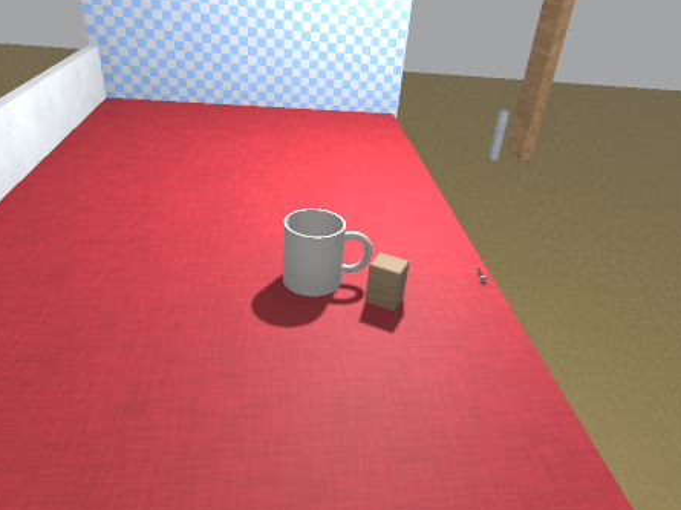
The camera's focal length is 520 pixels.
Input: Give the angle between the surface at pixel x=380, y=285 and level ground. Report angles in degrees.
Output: 90 degrees
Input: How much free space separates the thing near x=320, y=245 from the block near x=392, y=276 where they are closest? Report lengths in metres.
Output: 0.013 m
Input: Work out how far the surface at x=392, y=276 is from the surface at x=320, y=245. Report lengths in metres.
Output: 0.093 m
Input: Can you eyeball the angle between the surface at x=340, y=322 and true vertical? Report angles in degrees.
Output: 90 degrees
